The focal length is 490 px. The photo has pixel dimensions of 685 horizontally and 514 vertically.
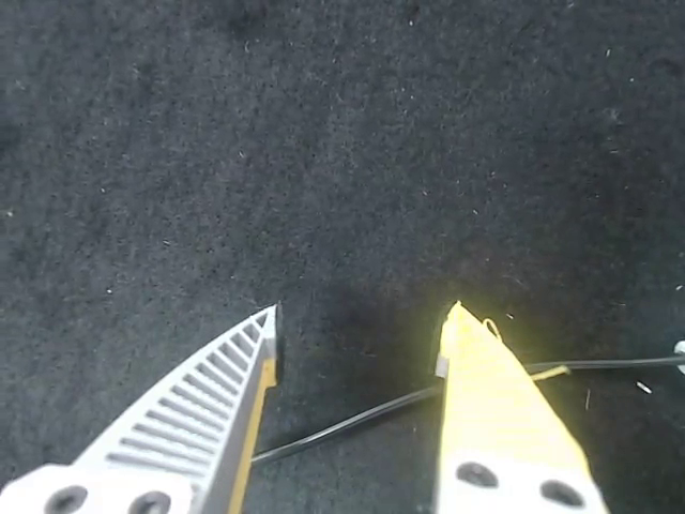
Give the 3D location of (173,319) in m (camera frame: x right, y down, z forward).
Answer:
(-0.046, 0.021, 0.145)

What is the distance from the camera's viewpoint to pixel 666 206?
0.478 ft

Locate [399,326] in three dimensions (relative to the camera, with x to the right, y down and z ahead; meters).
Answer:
(0.021, 0.023, 0.145)

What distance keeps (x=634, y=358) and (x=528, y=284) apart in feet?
0.124

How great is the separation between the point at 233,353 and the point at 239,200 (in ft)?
0.191

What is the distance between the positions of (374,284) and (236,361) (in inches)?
2.22

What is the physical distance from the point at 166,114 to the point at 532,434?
128 millimetres

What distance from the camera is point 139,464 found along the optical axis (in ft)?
0.244

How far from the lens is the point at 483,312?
5.70 inches

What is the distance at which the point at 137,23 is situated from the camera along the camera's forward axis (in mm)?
149

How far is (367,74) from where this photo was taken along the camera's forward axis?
0.147m

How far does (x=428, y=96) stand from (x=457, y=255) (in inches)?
1.91

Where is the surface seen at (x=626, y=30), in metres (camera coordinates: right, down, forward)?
(0.090, -0.066, 0.148)

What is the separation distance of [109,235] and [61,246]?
1.5 cm

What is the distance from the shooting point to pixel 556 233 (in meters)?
0.145

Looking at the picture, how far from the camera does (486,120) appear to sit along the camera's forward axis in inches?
5.77

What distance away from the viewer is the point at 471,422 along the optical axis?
0.086 m

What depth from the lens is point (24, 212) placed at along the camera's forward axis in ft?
0.486
